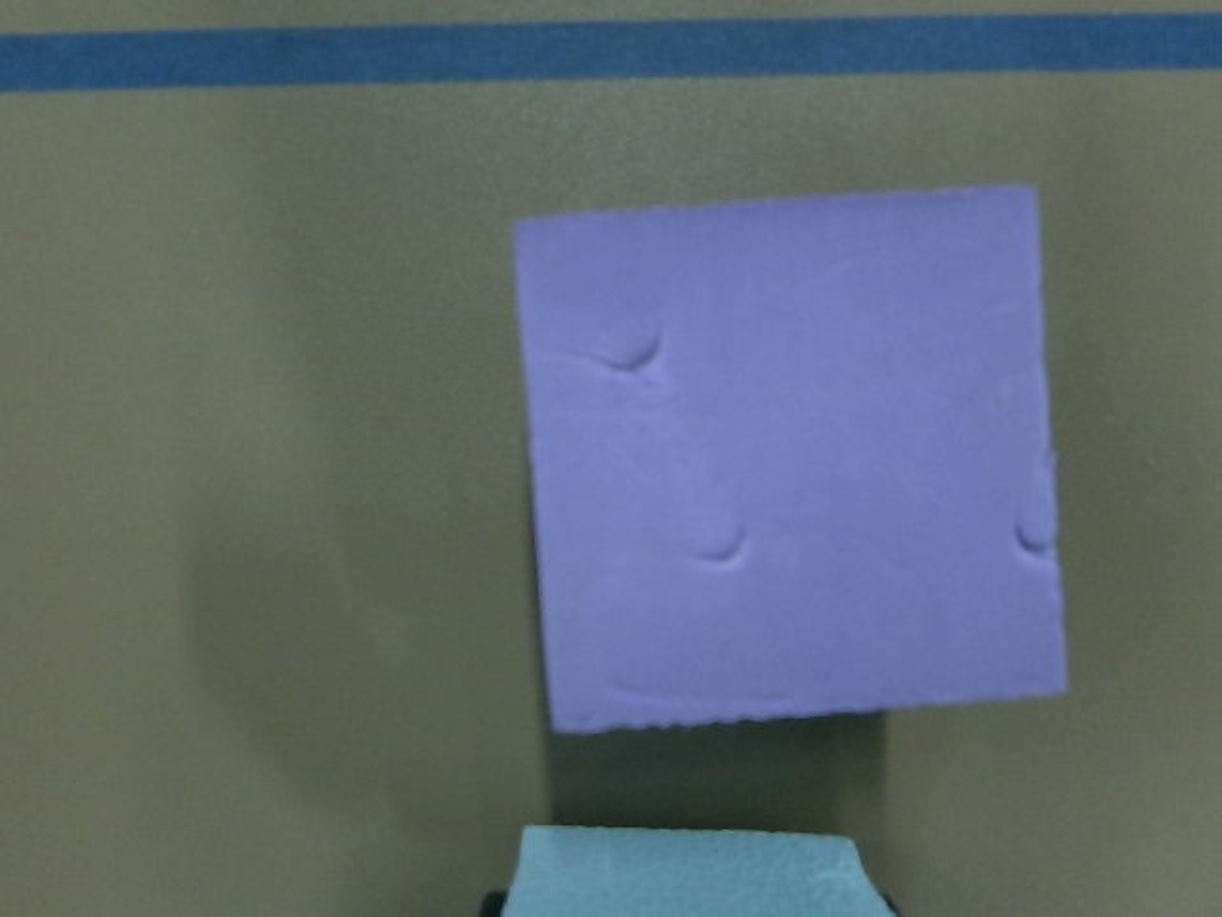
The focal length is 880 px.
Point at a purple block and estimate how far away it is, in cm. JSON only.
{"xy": [791, 440], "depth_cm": 10.3}
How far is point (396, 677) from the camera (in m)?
0.164
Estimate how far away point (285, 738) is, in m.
0.165
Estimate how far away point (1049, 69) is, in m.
0.160
